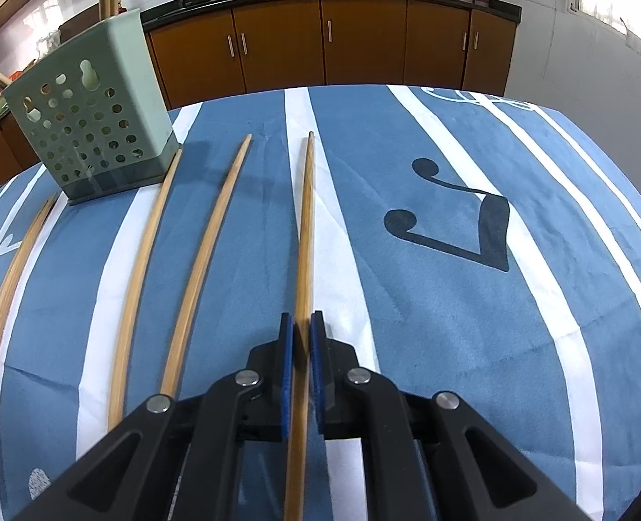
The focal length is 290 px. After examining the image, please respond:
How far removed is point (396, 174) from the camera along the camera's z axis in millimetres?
198

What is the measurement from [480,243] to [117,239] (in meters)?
0.245

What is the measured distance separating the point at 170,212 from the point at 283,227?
0.086m

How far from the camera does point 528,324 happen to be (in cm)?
12.5

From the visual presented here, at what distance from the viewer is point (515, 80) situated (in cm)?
116.3

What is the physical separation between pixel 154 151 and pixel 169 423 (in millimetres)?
202

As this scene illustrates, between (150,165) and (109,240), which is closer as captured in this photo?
(109,240)

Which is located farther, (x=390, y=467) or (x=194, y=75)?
(x=194, y=75)

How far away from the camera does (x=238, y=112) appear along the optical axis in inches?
10.65

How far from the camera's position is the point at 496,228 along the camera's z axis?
0.543 feet

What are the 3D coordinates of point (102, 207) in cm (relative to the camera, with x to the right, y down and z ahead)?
(-18.6, -4.4, 19.1)

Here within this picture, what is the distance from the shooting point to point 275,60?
3.437ft

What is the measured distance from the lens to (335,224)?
169 millimetres

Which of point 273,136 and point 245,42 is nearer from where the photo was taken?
point 273,136

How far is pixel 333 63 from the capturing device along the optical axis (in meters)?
1.107

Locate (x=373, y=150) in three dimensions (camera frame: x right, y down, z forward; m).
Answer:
(0.044, -0.089, 0.218)

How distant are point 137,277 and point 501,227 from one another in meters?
0.234

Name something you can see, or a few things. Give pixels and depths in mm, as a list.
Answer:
- green perforated holder [92, 120]: 144 mm
